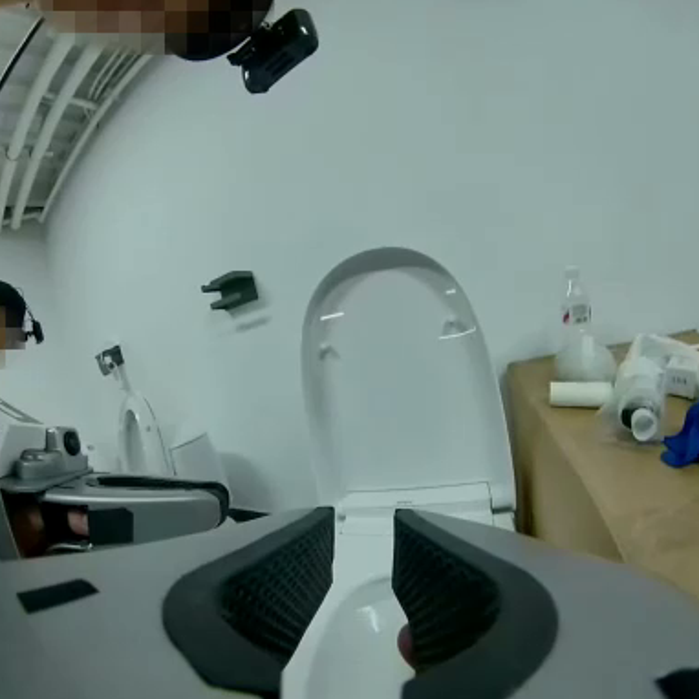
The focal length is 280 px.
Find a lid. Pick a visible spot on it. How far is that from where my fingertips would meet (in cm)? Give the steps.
Where the fingertips would meet: at (346, 509), depth ≈ 10.7 cm
Lid: at (401, 399), depth ≈ 53.5 cm
Ahead = object depth - fingertip depth = 53.5 - 10.7 = 42.8 cm
Right of the fingertips ≈ 8.1 cm
Down from the fingertips ≈ -1.3 cm
Straight-line distance = √(ahead² + right² + down²) = √(42.8² + 8.1² + (-1.3)²) = 43.6 cm
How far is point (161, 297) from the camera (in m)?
1.046
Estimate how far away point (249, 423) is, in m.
1.055
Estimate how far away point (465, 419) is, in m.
0.500
